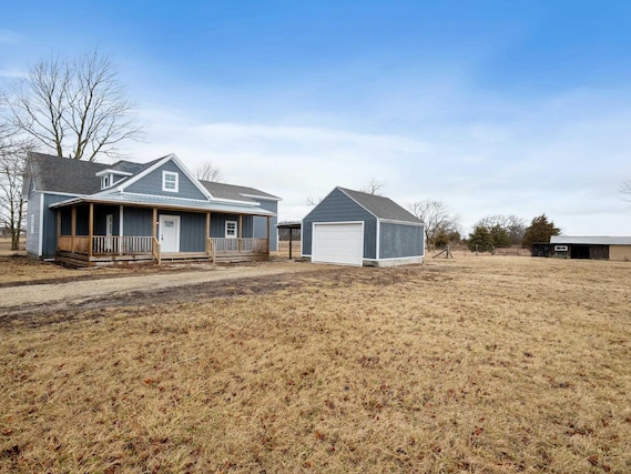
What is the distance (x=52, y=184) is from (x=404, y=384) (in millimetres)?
21543

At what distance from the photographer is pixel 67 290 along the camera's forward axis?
8457 mm

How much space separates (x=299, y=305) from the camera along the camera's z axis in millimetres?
7064

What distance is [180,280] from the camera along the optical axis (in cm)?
1053

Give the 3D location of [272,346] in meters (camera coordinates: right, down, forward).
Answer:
(-0.61, 1.57, 4.66)

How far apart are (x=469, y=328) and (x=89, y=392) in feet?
18.5

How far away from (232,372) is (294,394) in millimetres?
872

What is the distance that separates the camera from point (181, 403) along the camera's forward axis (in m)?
3.16

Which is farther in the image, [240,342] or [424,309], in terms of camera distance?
[424,309]

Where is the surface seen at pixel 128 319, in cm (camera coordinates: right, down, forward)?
(-327, 143, 572)

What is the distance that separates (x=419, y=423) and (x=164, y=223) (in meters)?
17.0

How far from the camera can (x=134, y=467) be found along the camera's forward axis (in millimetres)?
2333

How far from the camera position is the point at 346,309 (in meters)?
6.94

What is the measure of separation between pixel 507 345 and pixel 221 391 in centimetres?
424

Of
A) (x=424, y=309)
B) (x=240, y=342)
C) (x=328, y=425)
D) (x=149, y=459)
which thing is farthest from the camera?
(x=424, y=309)

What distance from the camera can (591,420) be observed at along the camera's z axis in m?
3.06

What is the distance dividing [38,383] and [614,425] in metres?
5.68

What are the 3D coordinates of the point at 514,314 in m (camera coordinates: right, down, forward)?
(4.20, 1.64, 6.89)

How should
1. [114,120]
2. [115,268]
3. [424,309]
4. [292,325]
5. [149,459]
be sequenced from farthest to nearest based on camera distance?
[114,120]
[115,268]
[424,309]
[292,325]
[149,459]

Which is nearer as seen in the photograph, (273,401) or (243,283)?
(273,401)

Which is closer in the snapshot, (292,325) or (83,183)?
(292,325)

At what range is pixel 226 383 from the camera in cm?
359

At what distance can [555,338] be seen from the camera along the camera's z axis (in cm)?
542
